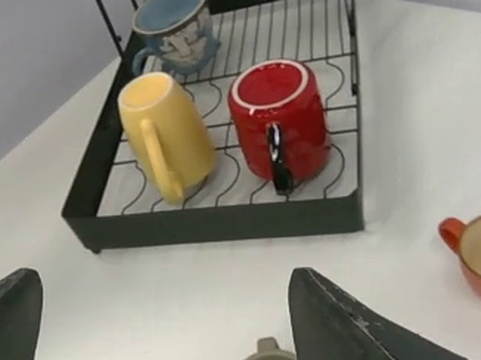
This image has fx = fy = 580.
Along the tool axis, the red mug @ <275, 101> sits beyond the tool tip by 12.5 in.
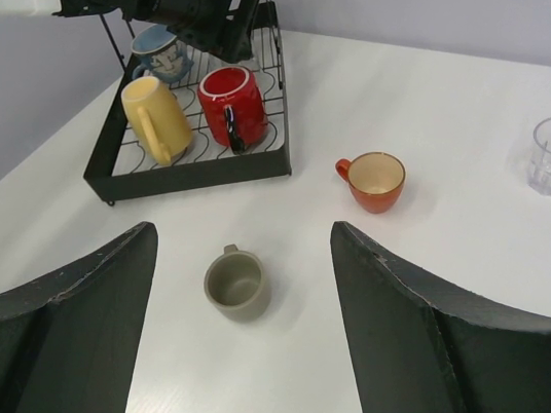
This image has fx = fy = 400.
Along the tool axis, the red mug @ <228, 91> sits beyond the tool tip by 13.7 in.
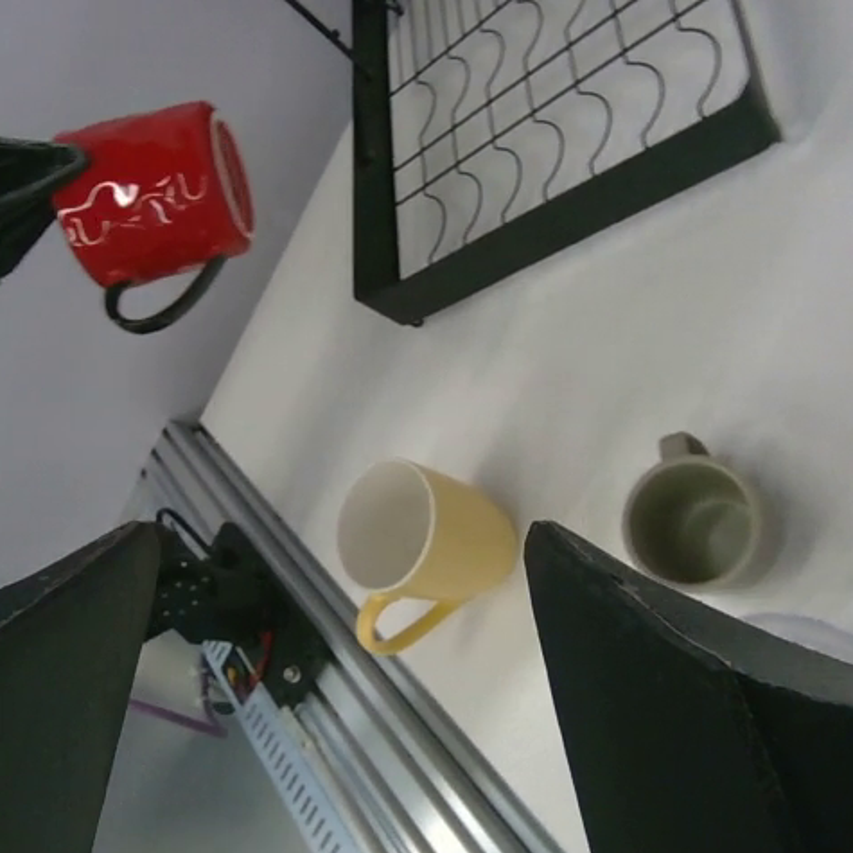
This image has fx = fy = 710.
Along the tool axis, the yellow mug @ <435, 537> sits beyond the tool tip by 5.0 in.
